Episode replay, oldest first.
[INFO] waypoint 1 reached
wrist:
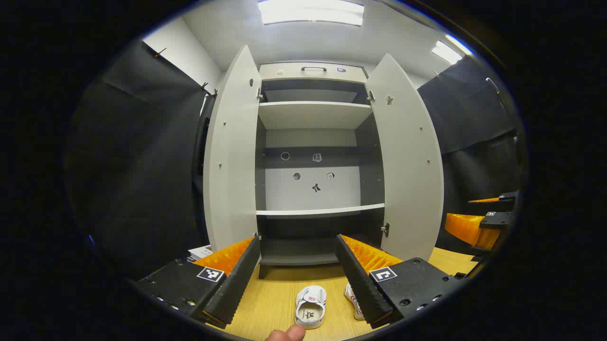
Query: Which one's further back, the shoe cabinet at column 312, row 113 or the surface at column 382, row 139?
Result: The shoe cabinet at column 312, row 113
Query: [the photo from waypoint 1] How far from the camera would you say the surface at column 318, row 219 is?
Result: Approx. 26.0 in
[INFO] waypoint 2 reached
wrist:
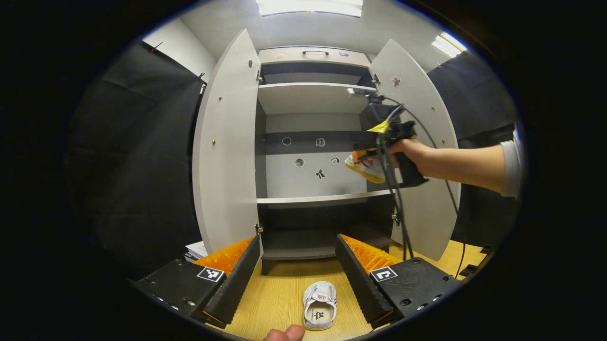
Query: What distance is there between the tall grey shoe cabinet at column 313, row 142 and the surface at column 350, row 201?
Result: Approx. 13.3 in
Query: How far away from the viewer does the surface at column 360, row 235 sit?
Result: Approx. 19.2 in
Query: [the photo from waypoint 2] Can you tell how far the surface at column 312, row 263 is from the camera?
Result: Approx. 18.6 in
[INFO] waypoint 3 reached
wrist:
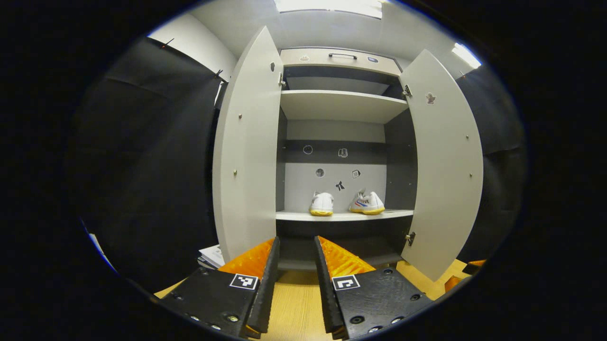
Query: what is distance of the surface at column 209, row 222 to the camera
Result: Approx. 28.4 in
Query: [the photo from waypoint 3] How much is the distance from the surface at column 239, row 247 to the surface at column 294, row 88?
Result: Approx. 27.8 in
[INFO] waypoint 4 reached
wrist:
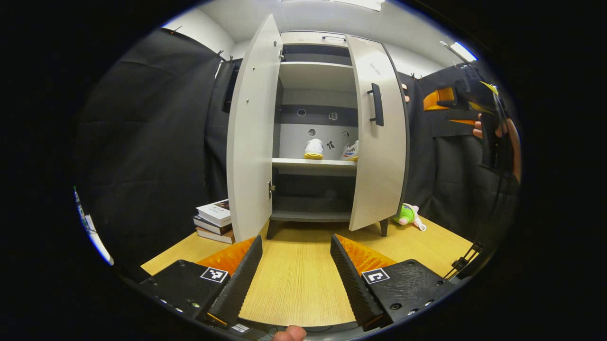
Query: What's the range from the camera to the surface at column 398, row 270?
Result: Approx. 2.4 in
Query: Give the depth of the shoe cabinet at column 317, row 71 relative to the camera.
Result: Approx. 18.5 in
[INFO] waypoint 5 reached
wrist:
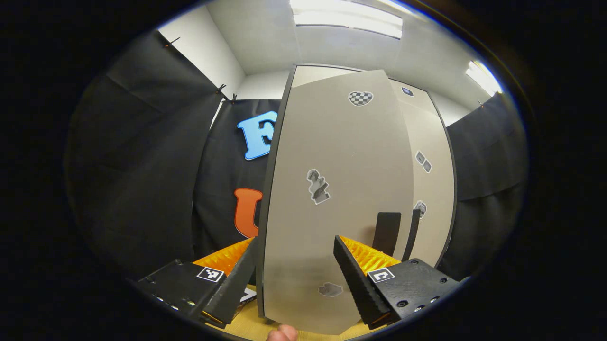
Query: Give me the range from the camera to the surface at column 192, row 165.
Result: Approx. 21.6 in
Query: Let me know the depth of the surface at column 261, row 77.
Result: Approx. 53.2 in
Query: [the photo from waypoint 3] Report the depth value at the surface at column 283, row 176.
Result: Approx. 24.0 in
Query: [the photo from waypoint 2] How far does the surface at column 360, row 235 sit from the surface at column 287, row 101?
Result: Approx. 25.6 in
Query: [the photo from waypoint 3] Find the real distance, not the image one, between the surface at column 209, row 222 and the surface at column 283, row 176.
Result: Approx. 22.4 in
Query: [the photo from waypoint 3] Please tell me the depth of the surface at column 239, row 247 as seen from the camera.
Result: Approx. 7.4 in
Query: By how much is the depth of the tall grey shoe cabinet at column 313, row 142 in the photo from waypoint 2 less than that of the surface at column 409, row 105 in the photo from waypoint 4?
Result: 4.5 in
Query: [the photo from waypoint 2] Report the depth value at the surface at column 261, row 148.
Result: Approx. 21.8 in
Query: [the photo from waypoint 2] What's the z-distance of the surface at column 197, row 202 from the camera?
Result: Approx. 6.2 in
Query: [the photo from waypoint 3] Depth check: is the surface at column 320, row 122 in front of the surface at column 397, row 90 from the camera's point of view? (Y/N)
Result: N
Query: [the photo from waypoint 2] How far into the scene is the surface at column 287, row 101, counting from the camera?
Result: Approx. 21.3 in
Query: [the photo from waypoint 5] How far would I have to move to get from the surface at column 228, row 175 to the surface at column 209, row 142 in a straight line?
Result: Approx. 8.5 in
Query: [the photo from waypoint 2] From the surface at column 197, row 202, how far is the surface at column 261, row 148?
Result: Approx. 16.7 in
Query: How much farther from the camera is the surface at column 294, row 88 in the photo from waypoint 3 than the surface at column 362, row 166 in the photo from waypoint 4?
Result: 9.6 in
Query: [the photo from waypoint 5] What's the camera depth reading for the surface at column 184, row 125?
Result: Approx. 18.7 in
